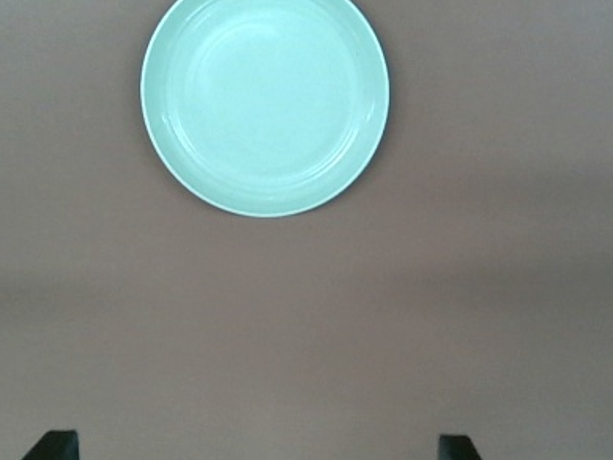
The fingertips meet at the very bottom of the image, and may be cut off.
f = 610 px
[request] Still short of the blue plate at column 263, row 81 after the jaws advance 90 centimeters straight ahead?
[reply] No.
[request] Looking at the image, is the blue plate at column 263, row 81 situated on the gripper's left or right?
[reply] left
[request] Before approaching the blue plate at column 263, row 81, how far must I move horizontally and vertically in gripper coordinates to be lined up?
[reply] 2.0 centimeters to the left / 13.9 centimeters up.
